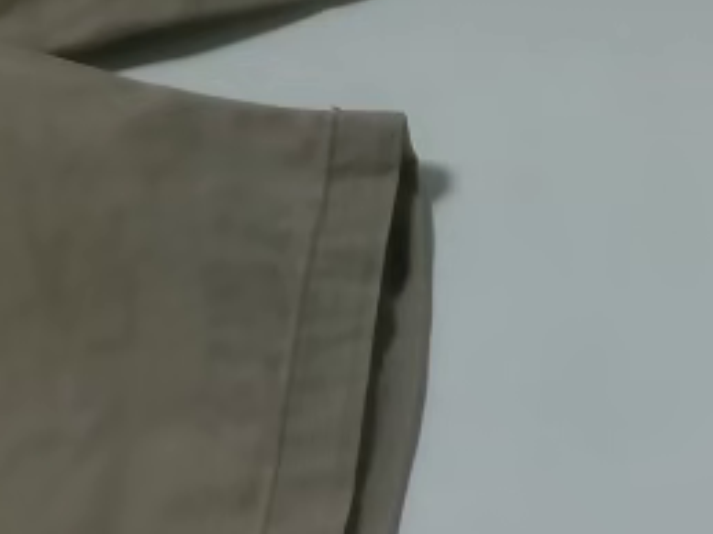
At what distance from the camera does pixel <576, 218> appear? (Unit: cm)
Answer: 44.2 cm.
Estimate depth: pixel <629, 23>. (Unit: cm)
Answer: 49.5 cm.
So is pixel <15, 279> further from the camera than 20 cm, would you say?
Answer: Yes.
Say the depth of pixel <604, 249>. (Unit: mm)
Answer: 434 mm.
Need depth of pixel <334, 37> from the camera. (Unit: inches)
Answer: 19.6 in.
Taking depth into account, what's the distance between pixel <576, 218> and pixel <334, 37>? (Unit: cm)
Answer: 10.3 cm.
